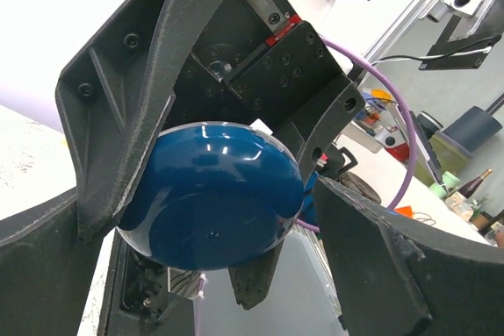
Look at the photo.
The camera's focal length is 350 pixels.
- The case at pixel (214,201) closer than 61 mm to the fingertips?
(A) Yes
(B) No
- (A) Yes
